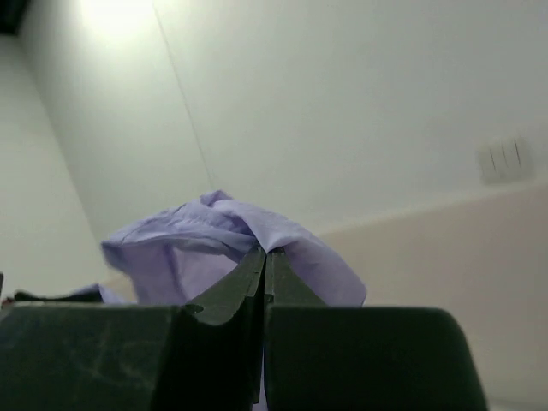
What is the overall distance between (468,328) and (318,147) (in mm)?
610

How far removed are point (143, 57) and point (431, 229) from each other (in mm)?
1289

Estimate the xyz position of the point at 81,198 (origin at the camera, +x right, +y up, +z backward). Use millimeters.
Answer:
(-1308, 31, -2181)

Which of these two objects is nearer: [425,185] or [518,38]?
[518,38]

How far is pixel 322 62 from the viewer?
35.20 inches

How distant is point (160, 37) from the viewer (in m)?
1.293

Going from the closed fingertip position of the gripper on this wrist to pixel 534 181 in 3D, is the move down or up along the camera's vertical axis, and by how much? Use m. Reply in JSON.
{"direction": "up", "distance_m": 0.063}

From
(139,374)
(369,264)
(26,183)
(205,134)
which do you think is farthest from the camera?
(26,183)

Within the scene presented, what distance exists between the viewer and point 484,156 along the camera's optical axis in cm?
71.9

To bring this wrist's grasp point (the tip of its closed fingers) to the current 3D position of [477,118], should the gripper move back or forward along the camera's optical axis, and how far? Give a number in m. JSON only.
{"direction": "forward", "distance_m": 0.557}

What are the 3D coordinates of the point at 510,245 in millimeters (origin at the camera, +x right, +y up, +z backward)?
(490, -91, -711)

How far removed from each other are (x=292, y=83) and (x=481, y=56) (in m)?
0.482

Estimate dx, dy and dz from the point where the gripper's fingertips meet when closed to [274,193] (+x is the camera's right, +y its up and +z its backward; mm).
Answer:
(-18, 52, -971)

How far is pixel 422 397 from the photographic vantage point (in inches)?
1.09

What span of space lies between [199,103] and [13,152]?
148.9 cm

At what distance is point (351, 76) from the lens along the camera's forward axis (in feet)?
2.800

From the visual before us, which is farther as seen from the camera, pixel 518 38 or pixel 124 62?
pixel 124 62

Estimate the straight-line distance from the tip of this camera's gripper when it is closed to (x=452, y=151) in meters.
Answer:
0.732

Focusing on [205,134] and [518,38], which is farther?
[205,134]

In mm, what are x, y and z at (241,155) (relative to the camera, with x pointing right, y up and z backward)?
(-141, 166, -1172)

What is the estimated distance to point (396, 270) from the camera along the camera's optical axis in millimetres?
896

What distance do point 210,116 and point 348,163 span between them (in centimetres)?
58.1

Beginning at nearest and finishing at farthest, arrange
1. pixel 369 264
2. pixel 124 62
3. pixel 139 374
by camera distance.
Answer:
pixel 139 374, pixel 369 264, pixel 124 62

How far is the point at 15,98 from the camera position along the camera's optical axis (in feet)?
6.696

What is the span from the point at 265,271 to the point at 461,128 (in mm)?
763

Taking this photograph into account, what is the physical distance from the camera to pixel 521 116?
2.168ft

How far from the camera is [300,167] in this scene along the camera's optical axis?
40.34 inches
